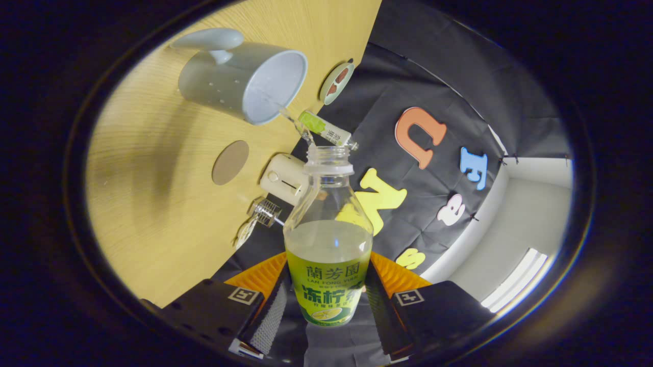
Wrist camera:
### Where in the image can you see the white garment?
I don't see the white garment anywhere in the frame.

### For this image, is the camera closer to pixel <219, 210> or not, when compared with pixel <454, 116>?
yes

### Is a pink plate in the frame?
no

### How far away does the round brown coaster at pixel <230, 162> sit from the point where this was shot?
0.31 m

